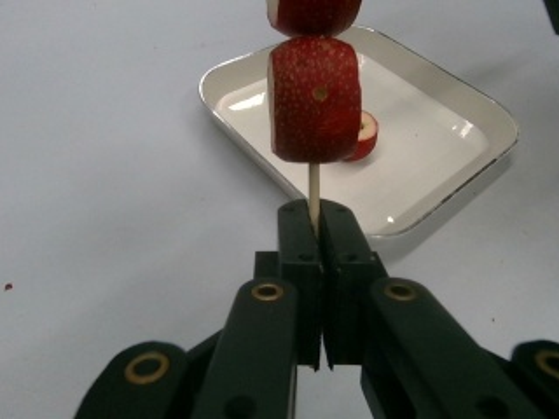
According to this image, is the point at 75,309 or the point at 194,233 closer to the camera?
the point at 75,309

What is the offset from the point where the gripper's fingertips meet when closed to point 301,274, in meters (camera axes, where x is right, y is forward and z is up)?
(-0.003, -0.035, -0.006)

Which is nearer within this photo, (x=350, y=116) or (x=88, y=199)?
(x=350, y=116)

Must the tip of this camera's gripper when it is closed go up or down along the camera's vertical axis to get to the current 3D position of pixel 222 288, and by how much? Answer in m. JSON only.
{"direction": "down", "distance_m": 0.027}

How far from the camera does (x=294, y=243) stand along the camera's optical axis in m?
0.085

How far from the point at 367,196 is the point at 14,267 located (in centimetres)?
16.9

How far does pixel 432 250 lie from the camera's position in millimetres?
187

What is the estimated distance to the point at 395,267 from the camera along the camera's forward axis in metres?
0.178

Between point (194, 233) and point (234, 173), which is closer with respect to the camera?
point (194, 233)

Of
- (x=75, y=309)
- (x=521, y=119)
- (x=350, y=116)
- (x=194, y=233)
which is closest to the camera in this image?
(x=350, y=116)

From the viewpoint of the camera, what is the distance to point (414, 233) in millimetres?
192

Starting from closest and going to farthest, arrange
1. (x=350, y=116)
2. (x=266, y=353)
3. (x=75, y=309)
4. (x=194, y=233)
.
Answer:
(x=266, y=353) → (x=350, y=116) → (x=75, y=309) → (x=194, y=233)

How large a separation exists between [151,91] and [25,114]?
7.3cm

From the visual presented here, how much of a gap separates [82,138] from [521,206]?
0.809 feet

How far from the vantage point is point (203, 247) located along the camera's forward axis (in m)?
0.176

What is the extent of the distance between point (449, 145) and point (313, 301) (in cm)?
19.0

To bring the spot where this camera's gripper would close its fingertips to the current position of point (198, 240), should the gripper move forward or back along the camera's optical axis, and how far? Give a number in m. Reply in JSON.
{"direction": "forward", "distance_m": 0.064}

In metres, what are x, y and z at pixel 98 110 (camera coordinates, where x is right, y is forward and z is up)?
(-0.109, 0.225, 0.059)

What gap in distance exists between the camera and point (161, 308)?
156mm

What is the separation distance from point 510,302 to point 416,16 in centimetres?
27.3

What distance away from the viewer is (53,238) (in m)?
0.171

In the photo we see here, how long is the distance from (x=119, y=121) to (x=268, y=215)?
0.109 meters

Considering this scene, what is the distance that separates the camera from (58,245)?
0.169 m

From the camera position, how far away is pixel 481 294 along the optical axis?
0.572 ft

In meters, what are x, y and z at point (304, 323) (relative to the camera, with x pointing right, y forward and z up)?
(0.005, 0.077, -0.023)

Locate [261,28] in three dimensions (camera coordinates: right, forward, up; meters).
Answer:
(-0.015, 0.300, 0.144)

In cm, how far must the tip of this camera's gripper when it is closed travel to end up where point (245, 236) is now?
7.1
